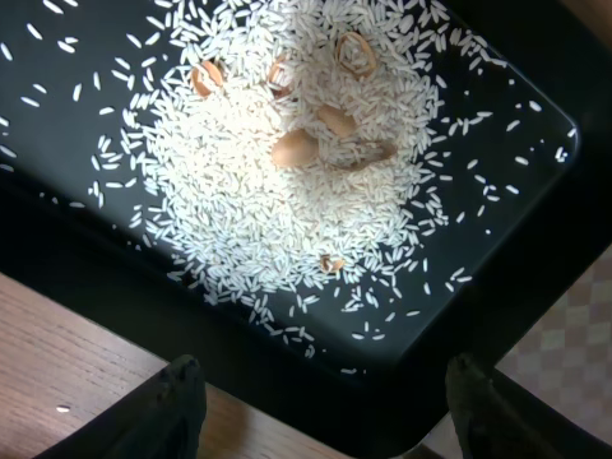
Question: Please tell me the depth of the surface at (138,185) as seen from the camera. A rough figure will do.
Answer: Approximately 0.18 m.

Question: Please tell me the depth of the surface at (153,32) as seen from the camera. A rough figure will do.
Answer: Approximately 0.16 m.

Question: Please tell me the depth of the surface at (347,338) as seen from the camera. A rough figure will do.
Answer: Approximately 0.21 m.

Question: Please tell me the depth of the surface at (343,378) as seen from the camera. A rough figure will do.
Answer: Approximately 0.22 m.

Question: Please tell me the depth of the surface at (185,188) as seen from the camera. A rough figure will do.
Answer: Approximately 0.18 m.

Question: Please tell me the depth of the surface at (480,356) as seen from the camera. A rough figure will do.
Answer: Approximately 0.18 m.

